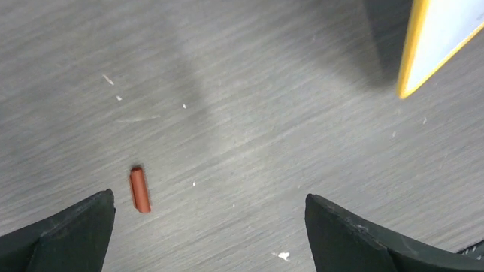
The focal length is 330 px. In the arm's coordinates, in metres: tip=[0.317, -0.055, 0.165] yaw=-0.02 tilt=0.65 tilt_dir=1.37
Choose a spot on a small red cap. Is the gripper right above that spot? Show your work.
Small red cap: at (139, 190)
Where the gripper would land: (188, 140)
Gap right in the image ≈ -0.045 m
Gap up in the image ≈ -0.044 m
Image right, in the arm's axes = (cos(yaw), sin(yaw)) = (cos(-0.02), sin(-0.02)) = (1.000, -0.020)
Image up, in the arm's axes = (-sin(yaw), cos(yaw)) = (0.020, 1.000)
Move = gap right * image right + gap up * image up = -0.045 * (1.000, -0.020) + (-0.044) * (0.020, 1.000) = (-0.046, -0.043) m
Target = tip + move = (0.317, -0.055) + (-0.046, -0.043) = (0.271, -0.098) m
Distance to move = sqrt((-0.046)^2 + (-0.043)^2) = 0.063 m
Lined up (within 0.02 m)? 0.063 >= 0.02, so no
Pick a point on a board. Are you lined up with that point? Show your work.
Board: at (456, 15)
Where the gripper would land: (188, 140)
Gap right in the image ≈ 0.174 m
Gap up in the image ≈ 0.097 m
Image right, in the arm's axes = (cos(yaw), sin(yaw)) = (cos(-0.02), sin(-0.02)) = (1.000, -0.020)
Image up, in the arm's axes = (-sin(yaw), cos(yaw)) = (0.020, 1.000)
Move = gap right * image right + gap up * image up = 0.174 * (1.000, -0.020) + 0.097 * (0.020, 1.000) = (0.176, 0.094) m
Target = tip + move = (0.317, -0.055) + (0.176, 0.094) = (0.493, 0.039) m
Distance to move = sqrt(0.176^2 + 0.094^2) = 0.200 m
Lined up (within 0.02 m)? 0.200 >= 0.02, so no
